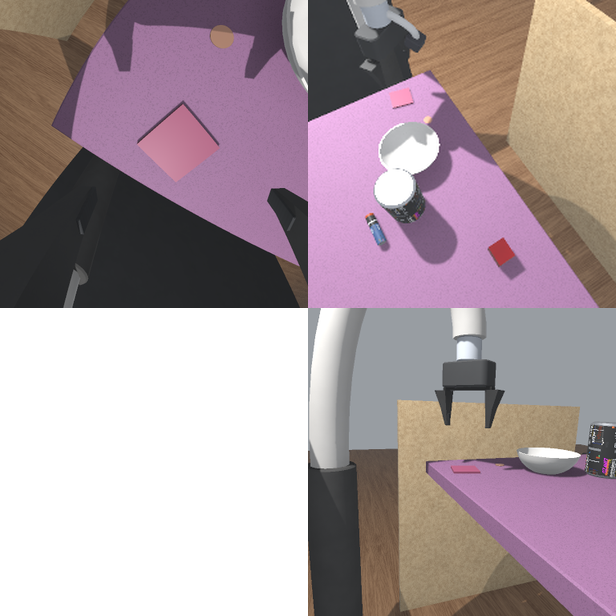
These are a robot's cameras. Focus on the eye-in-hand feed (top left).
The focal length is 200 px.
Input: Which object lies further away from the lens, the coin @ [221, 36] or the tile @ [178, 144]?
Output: The tile
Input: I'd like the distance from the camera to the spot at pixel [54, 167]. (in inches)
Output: 39.0 inches
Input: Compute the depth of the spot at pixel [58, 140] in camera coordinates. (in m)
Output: 0.928 meters
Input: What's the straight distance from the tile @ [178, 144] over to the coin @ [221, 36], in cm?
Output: 10.2 centimeters
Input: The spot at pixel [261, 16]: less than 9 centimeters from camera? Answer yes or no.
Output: No
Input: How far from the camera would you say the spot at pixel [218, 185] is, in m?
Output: 0.201 meters
